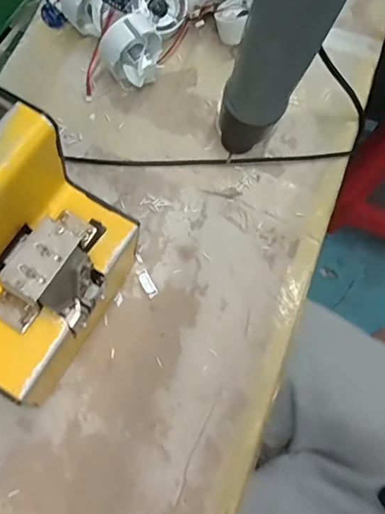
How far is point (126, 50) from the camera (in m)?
0.384
